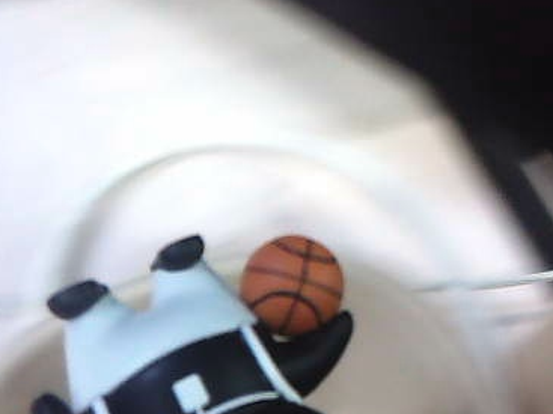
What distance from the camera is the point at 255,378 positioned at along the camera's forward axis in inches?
3.52

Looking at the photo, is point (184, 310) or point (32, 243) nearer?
point (184, 310)

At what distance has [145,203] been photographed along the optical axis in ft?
0.698

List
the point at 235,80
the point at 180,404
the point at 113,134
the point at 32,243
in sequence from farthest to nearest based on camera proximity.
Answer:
the point at 235,80, the point at 113,134, the point at 32,243, the point at 180,404

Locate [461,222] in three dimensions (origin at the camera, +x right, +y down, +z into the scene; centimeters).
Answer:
(6.5, 0.5, 23.5)

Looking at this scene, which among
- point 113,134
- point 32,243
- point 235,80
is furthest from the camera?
point 235,80

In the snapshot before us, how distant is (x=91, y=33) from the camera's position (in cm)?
24.3

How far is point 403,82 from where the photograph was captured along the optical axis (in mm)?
265

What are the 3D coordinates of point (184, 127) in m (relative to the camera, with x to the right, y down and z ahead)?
(-0.030, -0.026, 0.231)

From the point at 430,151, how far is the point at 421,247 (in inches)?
1.71

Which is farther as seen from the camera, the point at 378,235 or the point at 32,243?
the point at 378,235

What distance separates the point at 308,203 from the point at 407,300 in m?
0.075

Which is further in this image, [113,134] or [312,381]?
[113,134]

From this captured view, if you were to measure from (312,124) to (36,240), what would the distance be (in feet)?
0.326

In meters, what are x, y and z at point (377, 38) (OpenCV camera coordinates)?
(0.028, -0.048, 0.191)

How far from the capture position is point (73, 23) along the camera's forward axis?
244mm

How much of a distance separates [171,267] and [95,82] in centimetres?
14.9

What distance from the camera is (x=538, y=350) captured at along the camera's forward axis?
166 millimetres

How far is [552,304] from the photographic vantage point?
222mm

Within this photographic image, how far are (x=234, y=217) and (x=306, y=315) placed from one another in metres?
0.120

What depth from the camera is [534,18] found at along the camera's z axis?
0.161 m

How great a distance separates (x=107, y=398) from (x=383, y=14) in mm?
132

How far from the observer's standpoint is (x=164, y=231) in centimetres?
20.9
